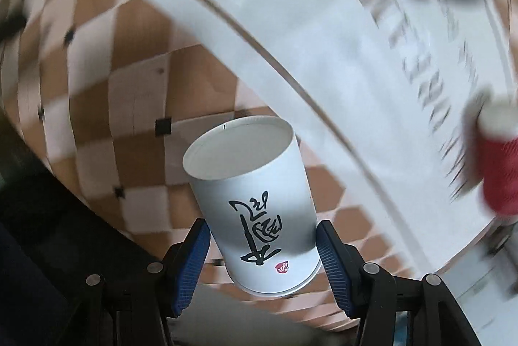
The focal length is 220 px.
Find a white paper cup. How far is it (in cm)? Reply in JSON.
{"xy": [255, 210], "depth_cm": 9.1}
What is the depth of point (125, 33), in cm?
12.6
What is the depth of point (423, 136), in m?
0.174
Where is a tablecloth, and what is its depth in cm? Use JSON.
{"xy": [300, 11], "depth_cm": 12.7}
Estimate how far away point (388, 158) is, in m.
0.185
